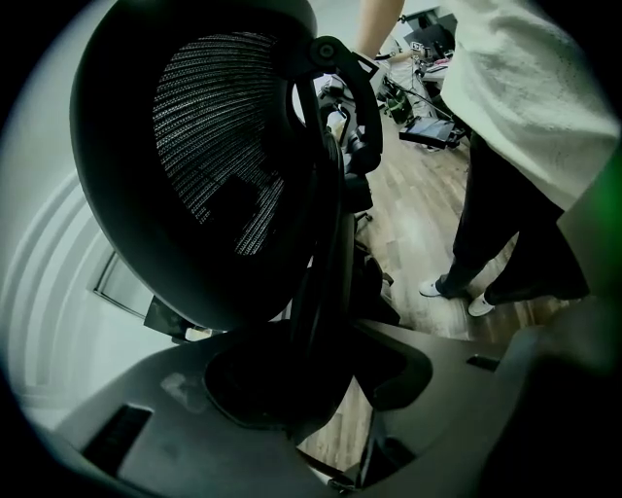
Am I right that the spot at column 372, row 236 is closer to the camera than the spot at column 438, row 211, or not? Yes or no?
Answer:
no
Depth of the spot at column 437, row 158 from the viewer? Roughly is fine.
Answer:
1106 millimeters
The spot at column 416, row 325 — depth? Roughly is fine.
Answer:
730 millimeters
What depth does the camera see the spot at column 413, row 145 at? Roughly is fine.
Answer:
1415 millimeters
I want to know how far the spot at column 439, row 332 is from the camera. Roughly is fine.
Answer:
616 millimeters
